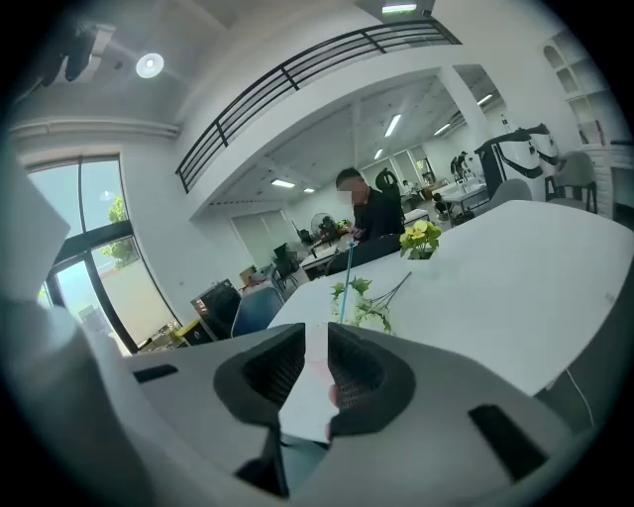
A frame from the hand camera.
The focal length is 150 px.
- How far off is the surface at (335, 115) from whoever took this picture?
- 206 centimeters, roughly.
- Tell me how far into the scene the surface at (422, 314) sits, measured from the camera.
- Looks like 26 centimeters.
- How far does the surface at (426, 191) lie from the point of view of this shot?
- About 417 centimeters from the camera.
- Report the depth value at the surface at (200, 232).
- That's 281 centimeters.
- how far the surface at (337, 210) from the surface at (426, 191)
- 323 centimeters or so.
- Is the surface at (423, 283) set back farther from the camera than the surface at (337, 210)? (Y/N)
- N
